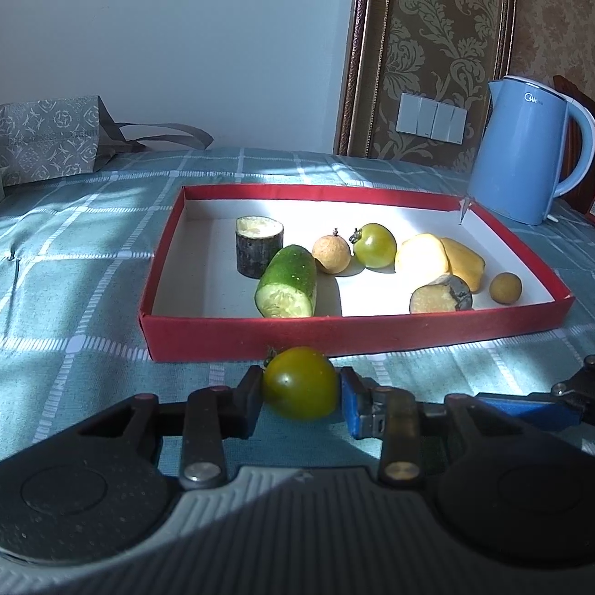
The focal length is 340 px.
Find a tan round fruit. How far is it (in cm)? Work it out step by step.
Pixel: (330, 251)
Edge pixels: (321, 237), (344, 269)
Size in the image = √((344 − 321)² + (269 − 237)²) = 39 px
Real size ≈ 2.9 cm
Depth = focal length × real size ÷ size in the image = 340 × 2.9 ÷ 39 = 25.3 cm
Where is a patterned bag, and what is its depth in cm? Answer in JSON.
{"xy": [45, 139], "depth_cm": 36.2}
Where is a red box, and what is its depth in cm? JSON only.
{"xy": [177, 290], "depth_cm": 22.2}
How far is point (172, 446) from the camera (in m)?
0.127
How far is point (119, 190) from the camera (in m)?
0.371
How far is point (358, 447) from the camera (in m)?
0.147
